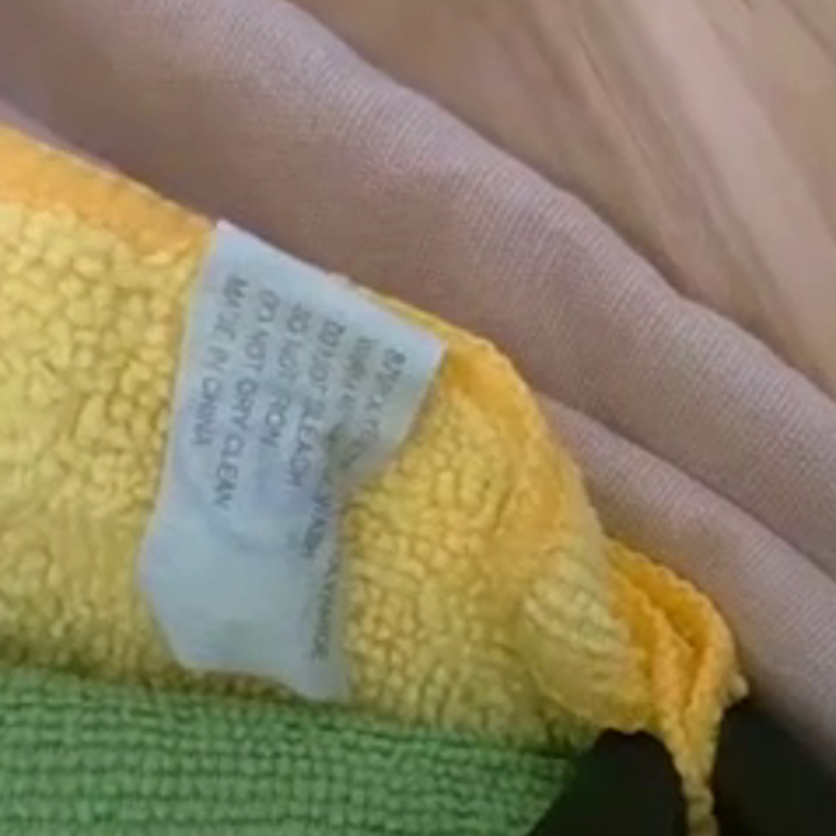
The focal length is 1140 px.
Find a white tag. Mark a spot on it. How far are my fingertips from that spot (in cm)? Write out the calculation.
Where the fingertips would meet: at (695, 760), depth ≈ 11.0 cm
White tag: at (285, 445), depth ≈ 9.7 cm
Ahead = object depth - fingertip depth = 9.7 - 11.0 = -1.3 cm
Right of the fingertips ≈ -3.6 cm
Down from the fingertips ≈ -2.9 cm
Straight-line distance = sqrt(ahead^2 + right^2 + down^2) = sqrt((-1.3)^2 + (-3.6)^2 + (-2.9)^2) = 4.8 cm
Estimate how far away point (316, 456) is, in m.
0.097
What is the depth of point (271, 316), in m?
0.094
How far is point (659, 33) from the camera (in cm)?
10.0
